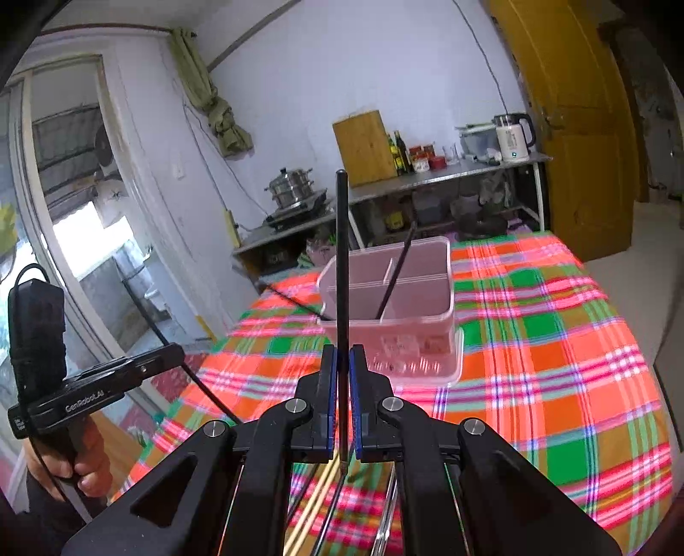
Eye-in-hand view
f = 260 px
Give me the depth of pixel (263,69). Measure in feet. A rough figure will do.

4

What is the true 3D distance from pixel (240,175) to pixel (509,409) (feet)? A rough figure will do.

6

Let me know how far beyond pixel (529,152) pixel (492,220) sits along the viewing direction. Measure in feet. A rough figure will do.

1

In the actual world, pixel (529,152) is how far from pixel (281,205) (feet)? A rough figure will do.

5

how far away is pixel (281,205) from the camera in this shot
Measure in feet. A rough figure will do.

5

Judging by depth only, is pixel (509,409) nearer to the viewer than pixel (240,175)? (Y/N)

Y

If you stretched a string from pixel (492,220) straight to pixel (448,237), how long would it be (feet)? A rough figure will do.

1

